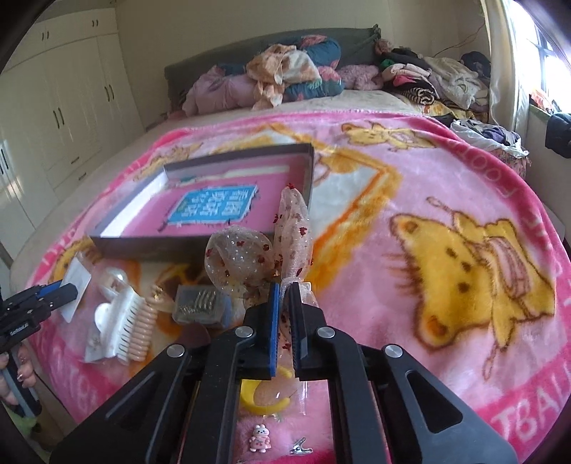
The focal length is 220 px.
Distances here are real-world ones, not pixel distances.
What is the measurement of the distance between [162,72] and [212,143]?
240.2cm

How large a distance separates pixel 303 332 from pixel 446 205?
256 millimetres

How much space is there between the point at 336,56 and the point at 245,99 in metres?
0.643

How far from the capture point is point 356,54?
1307mm

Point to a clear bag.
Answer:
[263,396]

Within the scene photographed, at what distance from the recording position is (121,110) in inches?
73.00

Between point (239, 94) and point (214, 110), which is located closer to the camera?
point (239, 94)

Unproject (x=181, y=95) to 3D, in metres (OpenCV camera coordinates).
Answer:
(-1.041, -1.424, 1.733)

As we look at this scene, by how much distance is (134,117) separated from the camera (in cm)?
210.2

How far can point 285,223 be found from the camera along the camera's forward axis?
13.3 centimetres

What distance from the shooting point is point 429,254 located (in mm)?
168

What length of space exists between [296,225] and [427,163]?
1.045ft

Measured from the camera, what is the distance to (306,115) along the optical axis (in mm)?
624

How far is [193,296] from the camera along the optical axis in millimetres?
159

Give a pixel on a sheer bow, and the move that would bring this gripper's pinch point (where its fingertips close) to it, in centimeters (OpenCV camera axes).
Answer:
(260, 253), offset (-1.5, -2.5, 0.3)

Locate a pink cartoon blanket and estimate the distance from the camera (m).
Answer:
(446, 200), 0.228 m

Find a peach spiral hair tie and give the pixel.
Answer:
(144,330)

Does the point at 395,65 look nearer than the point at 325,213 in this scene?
No

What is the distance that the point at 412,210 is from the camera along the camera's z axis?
221 millimetres

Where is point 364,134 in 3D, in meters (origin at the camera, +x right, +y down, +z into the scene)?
(0.183, -0.225, 0.435)
